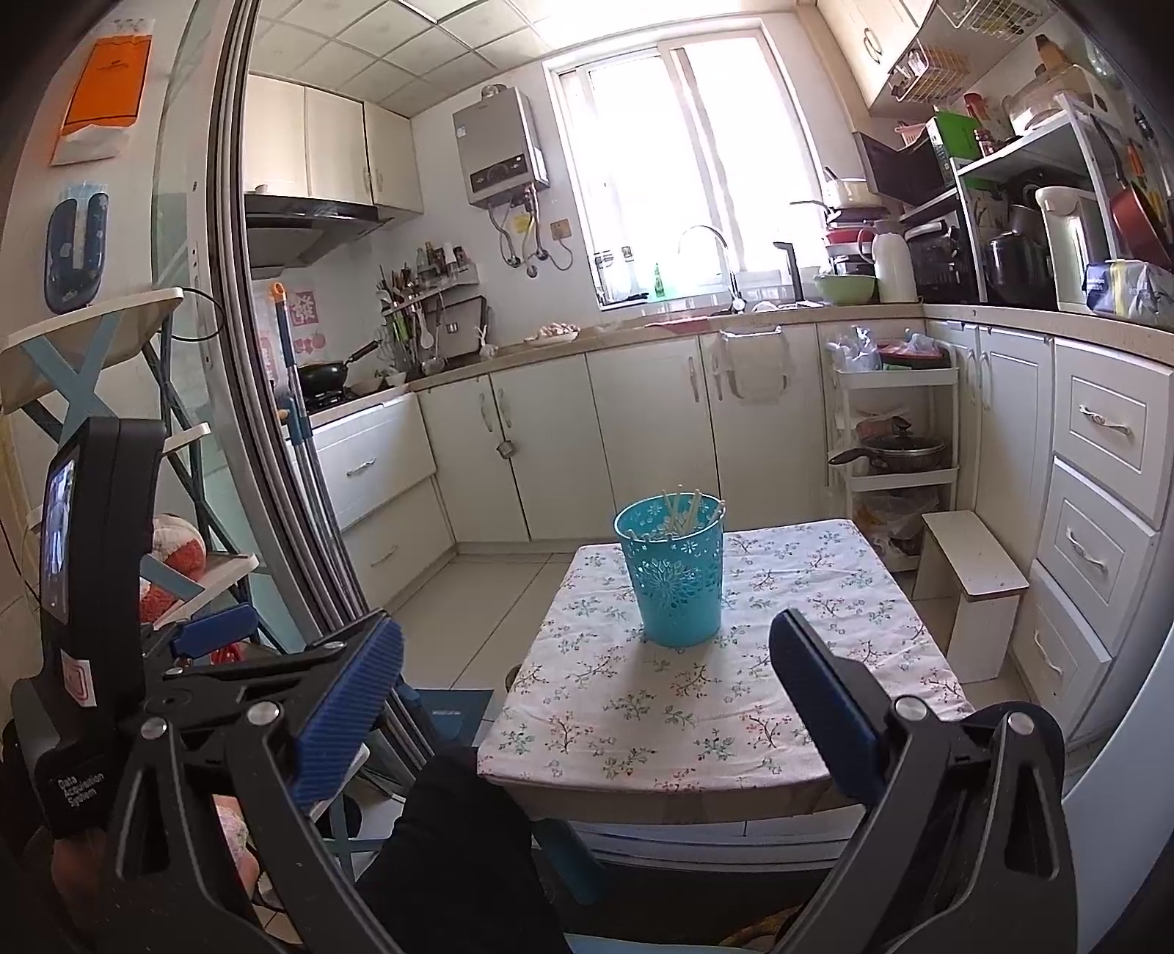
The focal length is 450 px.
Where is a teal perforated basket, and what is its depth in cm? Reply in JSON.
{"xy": [674, 574], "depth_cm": 47.6}
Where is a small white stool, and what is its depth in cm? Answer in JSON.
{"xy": [963, 561], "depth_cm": 70.8}
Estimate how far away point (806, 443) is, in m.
1.281
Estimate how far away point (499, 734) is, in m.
0.424
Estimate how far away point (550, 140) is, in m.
1.586
